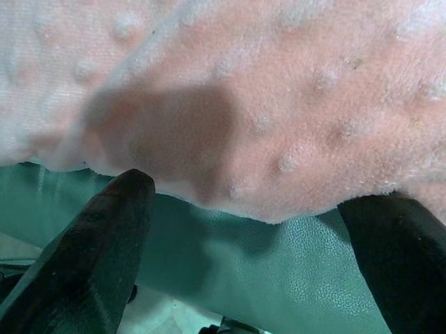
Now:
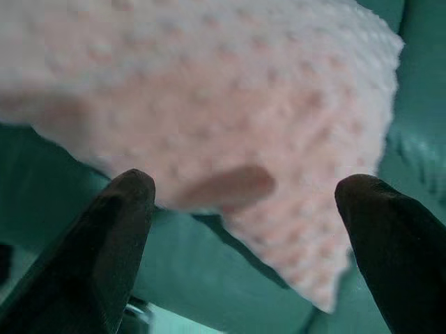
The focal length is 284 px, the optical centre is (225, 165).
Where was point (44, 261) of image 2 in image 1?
on the gripper
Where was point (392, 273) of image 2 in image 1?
on the gripper
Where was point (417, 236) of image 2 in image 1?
on the gripper
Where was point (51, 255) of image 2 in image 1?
on the gripper
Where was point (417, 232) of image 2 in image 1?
on the gripper
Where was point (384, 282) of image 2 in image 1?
on the gripper
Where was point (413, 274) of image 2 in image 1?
on the gripper
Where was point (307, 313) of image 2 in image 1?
out of view
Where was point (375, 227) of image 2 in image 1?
on the gripper
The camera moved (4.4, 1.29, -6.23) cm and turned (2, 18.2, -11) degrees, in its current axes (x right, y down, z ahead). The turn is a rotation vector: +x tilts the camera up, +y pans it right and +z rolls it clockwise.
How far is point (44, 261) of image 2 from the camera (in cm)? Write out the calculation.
In image 1: it moves with the camera, so can't triangulate
Depth: about 6.0 cm
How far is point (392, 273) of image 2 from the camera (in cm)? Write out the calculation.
In image 1: it moves with the camera, so can't triangulate
Depth: about 7.4 cm
